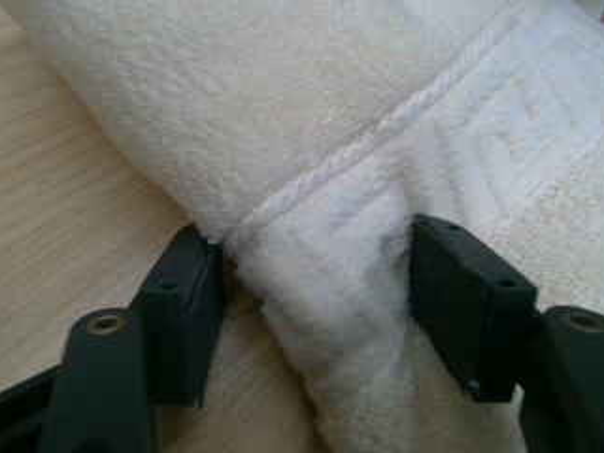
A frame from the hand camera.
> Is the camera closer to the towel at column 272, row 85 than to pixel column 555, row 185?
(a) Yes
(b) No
(a)
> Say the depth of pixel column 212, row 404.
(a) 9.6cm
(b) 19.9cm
(a)
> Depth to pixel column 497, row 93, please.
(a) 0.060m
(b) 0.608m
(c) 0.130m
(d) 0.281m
(c)
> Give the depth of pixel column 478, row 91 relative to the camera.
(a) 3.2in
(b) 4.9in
(b)
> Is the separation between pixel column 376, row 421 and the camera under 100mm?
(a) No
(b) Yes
(b)
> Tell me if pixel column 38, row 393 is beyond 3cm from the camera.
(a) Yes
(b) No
(a)
